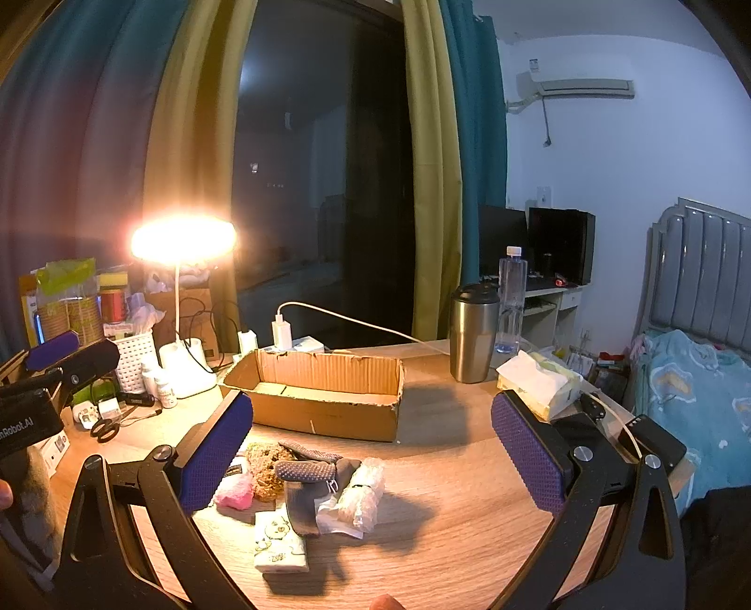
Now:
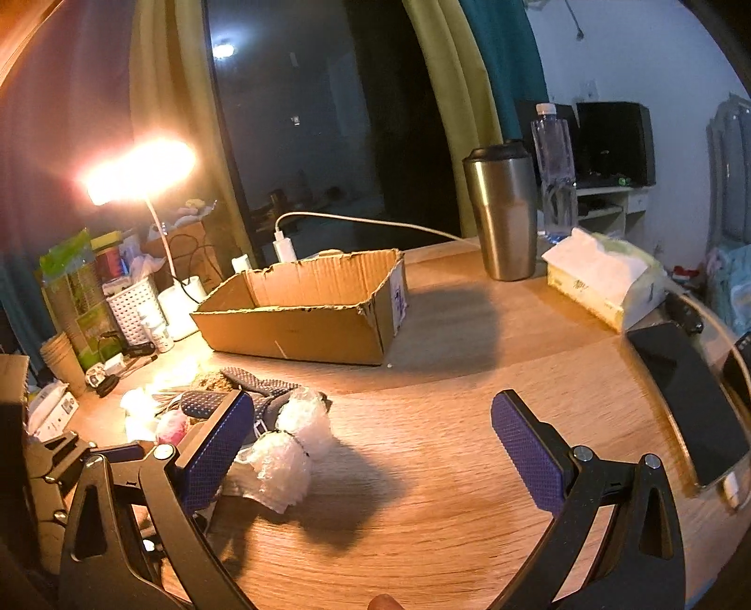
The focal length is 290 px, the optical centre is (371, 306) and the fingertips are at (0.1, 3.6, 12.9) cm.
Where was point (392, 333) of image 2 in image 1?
[397, 420]
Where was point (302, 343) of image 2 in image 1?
[336, 425]
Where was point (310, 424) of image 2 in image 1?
[379, 480]
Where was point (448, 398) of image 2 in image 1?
[445, 462]
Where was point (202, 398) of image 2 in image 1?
[293, 467]
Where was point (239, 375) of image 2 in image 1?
[298, 448]
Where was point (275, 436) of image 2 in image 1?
[358, 489]
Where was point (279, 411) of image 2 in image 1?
[353, 473]
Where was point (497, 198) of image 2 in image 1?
[470, 328]
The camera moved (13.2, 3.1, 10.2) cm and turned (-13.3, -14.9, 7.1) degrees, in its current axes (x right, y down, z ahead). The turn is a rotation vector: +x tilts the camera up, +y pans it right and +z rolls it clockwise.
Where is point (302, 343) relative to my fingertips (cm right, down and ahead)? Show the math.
In image 1: (336, 425)
Lens distortion: small
Without the rotation = (336, 425) rotated by (13.3, 14.9, -7.1) degrees = (422, 351)
Parallax in x = 422 - 302 = 120 px
Pixels from centre = 422 - 371 = 51 px
Depth = (focal length · move right - pixels from centre · move ahead) / parallax = (290 · 13.2 - 51 · 10.2) / 120 = (3828 - 520.2) / 120 = 3307.8 / 120 = 27.6 cm
Right of the camera ≈ -6.7 cm
Down from the camera ≈ 3.6 cm
Offset = (right, down, depth) - fingertips = (-6.7, 3.6, 27.6) - (0.1, 3.6, 12.9) = (-6.8, 0.0, 14.7) cm
Would the fingertips close on that exact spot? no
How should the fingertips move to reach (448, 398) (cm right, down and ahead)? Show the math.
In image 1: (445, 462)
Lens distortion: too large to triangulate
Depth by eye ≈ 20.8 cm
Right of the camera ≈ 6.0 cm
Down from the camera ≈ 7.0 cm
Offset = (right, down, depth) - fingertips = (6.0, 7.0, 20.8) - (0.1, 3.6, 12.9) = (5.9, 3.4, 7.9) cm
Would the fingertips close on that exact spot? no
